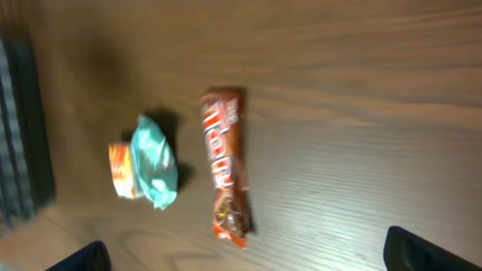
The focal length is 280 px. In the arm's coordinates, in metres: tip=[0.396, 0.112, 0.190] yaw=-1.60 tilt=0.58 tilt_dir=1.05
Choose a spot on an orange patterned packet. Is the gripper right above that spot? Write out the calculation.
Orange patterned packet: pixel (222, 102)
Going straight down, the gripper lands at: (345, 162)
Error right in the picture ≈ -0.124 m
Error up in the picture ≈ 0.054 m
Picture right, in the arm's axes = (cos(yaw), sin(yaw)) = (cos(-1.60), sin(-1.60)) = (-0.029, -1.000)
Picture up, in the arm's axes = (-sin(yaw), cos(yaw)) = (1.000, -0.029)
Move = error right · picture right + error up · picture up = -0.124 · (-0.029, -1.000) + 0.054 · (1.000, -0.029) = (0.058, 0.122) m
New position = tip + move = (0.396, 0.112) + (0.058, 0.122) = (0.454, 0.234) m
Length of the move = √(0.058² + 0.122²) = 0.135 m
Lined up (within 0.02 m)? 0.135 ≥ 0.02, so no
